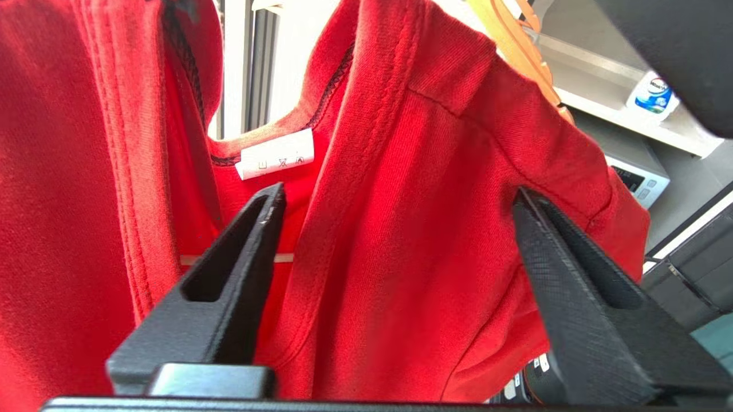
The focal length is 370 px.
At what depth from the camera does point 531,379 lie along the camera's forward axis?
0.559m

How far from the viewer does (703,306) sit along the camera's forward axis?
0.333m

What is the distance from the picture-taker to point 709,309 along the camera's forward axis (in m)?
0.330

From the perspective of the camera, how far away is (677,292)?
34.9 cm

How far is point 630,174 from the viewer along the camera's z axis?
1.022 m

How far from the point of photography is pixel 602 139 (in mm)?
1066

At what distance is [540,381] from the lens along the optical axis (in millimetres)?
550

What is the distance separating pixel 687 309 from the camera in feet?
1.128
